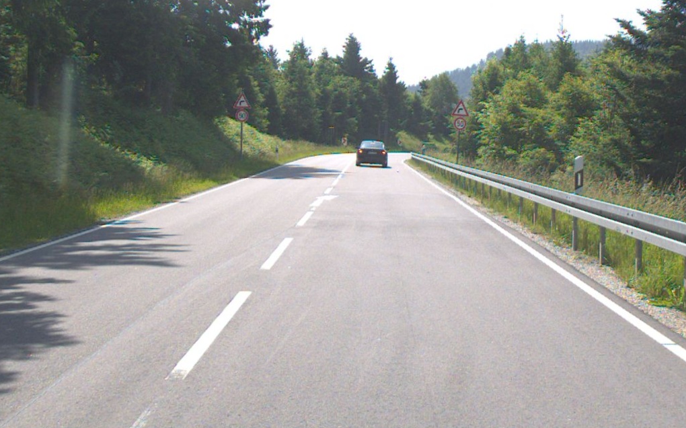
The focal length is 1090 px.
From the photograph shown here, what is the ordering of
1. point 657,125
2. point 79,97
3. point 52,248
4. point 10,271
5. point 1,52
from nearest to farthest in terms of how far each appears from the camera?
1. point 10,271
2. point 52,248
3. point 657,125
4. point 1,52
5. point 79,97

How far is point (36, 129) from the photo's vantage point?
29136 millimetres

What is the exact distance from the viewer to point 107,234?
18136mm

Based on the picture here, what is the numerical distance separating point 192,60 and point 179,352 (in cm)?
4732

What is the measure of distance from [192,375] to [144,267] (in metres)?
6.26

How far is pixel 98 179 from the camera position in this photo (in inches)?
1143

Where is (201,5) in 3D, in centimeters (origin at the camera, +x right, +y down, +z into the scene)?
(-816, -1149, 6228)

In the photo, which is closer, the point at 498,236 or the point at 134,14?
the point at 498,236

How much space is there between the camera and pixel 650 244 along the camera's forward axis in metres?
13.1

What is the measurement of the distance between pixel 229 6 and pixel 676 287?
58.0 meters

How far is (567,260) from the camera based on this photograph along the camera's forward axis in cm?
1411

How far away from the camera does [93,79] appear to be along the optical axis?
45755 millimetres

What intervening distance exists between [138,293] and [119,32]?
1644 inches

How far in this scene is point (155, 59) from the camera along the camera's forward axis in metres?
50.8

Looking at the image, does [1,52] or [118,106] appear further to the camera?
[118,106]

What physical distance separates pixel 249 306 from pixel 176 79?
53.4m

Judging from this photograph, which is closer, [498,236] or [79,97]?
[498,236]

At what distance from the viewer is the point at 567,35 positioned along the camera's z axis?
66242 mm

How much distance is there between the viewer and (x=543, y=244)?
1643 cm

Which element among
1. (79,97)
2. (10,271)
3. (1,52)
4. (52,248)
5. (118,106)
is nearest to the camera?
(10,271)

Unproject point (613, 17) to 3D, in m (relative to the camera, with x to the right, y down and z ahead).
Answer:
(8.95, -6.19, 35.31)

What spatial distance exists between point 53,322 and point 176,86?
146 feet

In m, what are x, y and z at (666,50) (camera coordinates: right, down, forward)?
(10.38, -5.00, 34.26)
